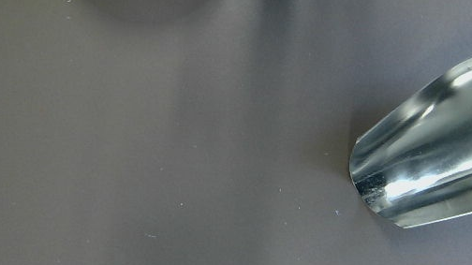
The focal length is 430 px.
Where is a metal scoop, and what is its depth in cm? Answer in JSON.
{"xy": [449, 155], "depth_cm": 29.5}
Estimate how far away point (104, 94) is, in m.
0.340
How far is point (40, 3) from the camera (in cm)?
35.5
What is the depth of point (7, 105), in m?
0.344
